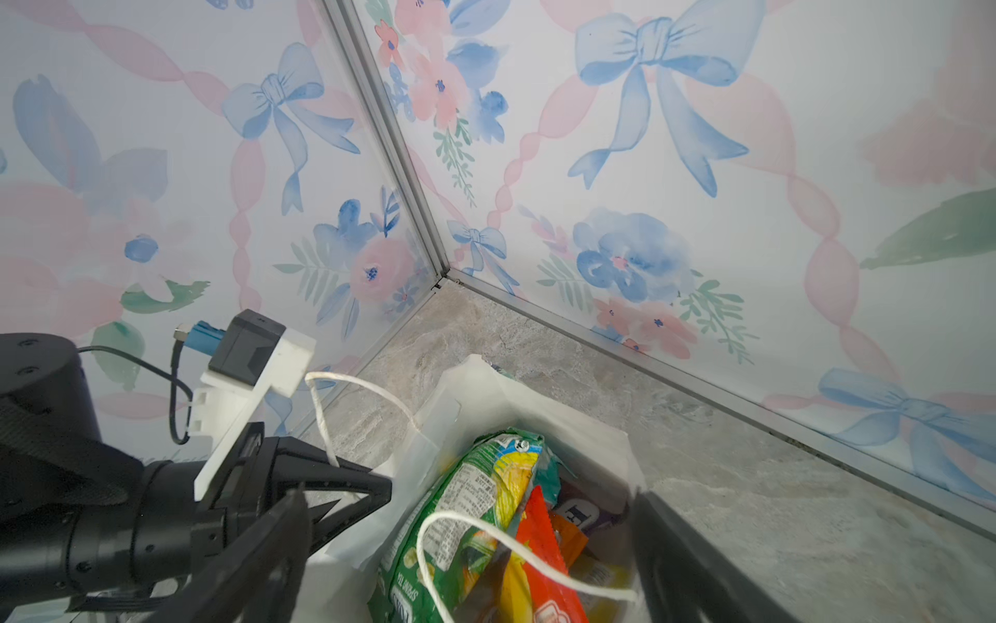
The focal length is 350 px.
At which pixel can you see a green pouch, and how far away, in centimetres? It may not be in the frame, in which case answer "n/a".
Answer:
(473, 496), 26.4cm
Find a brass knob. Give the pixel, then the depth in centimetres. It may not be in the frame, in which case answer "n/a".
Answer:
n/a
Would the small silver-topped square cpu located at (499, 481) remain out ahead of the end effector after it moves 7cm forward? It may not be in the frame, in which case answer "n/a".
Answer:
n/a
